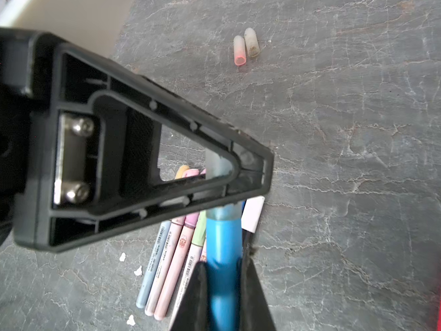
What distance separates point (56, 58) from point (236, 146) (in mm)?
64

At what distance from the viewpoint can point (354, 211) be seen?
18.7 centimetres

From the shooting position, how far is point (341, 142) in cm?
20.9

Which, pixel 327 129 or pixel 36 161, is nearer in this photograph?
pixel 36 161

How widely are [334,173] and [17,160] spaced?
21.3cm

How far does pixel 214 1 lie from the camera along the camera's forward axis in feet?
1.215

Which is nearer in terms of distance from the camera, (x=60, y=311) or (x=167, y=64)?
(x=60, y=311)

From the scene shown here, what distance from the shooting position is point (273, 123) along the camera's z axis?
24.5cm

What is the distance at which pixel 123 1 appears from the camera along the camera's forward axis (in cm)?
9.8

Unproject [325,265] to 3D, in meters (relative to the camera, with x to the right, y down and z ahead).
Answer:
(0.083, 0.073, 0.184)

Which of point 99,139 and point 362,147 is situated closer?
point 99,139

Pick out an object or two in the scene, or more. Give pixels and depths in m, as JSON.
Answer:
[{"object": "blue pen", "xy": [223, 234], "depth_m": 0.088}, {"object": "table", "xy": [379, 162], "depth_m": 0.191}]

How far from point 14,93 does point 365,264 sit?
0.220 metres

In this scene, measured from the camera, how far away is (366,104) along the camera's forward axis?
210mm

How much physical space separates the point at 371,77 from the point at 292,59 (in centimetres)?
8.6

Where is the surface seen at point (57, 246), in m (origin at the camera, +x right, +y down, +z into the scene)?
(-0.055, 0.025, 0.077)

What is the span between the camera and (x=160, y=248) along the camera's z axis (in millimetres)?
242

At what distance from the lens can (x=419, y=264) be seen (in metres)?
0.161
